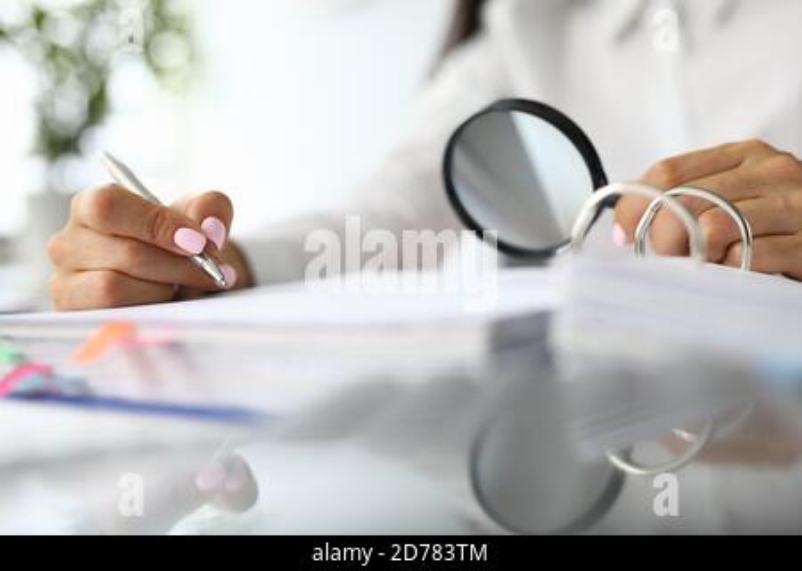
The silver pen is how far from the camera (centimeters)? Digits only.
67.8

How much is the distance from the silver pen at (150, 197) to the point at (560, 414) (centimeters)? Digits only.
26.8

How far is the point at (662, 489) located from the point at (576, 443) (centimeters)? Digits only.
3.6

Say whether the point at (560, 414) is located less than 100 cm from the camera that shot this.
Yep

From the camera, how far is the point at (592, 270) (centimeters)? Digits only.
47.9

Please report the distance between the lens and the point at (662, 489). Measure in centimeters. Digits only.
49.3

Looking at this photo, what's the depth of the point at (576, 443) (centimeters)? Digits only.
50.6

